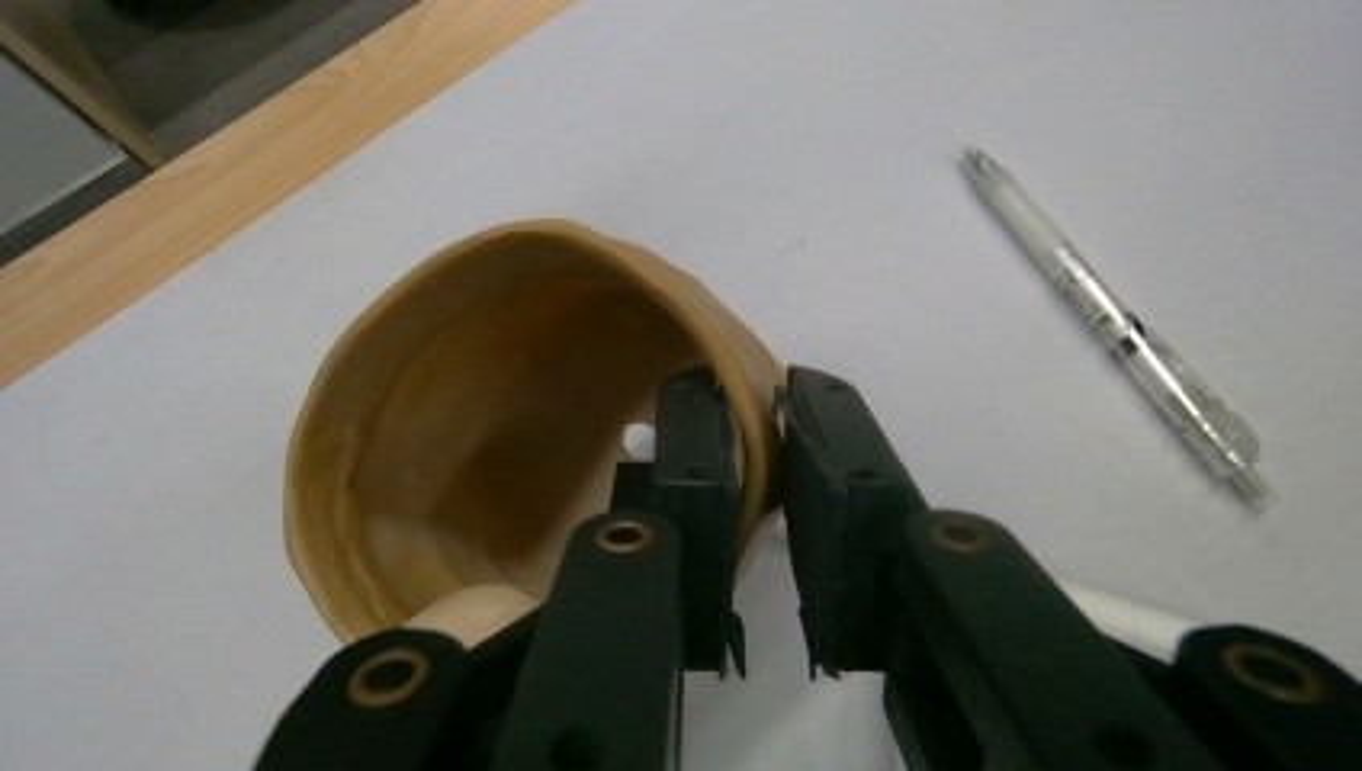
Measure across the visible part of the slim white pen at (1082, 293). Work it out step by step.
True size ~ 14.1 cm
Edge pixels: (965, 170), (1274, 496)
Size in pixels = sqrt((1274 - 965)**2 + (496 - 170)**2) = 449 px
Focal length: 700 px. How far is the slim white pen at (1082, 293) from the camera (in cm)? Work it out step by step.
Distance from the camera = focal length * true size / size in pixels = 700 * 14.1 / 449 = 22.0 cm
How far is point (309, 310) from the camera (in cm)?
27.1
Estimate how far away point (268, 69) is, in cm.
132.4
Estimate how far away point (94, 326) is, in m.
0.311
